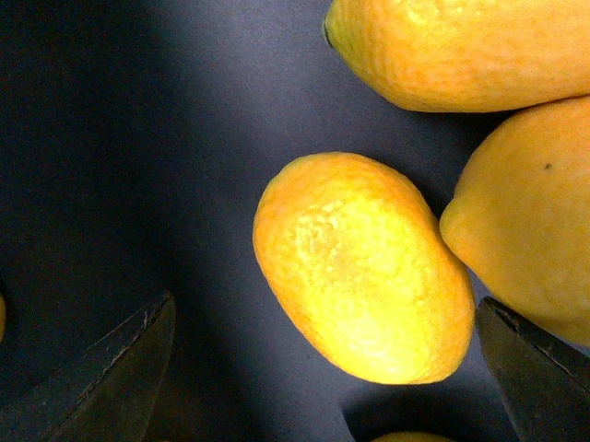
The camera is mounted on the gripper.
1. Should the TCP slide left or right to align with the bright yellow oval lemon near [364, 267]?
Right, judging by the image.
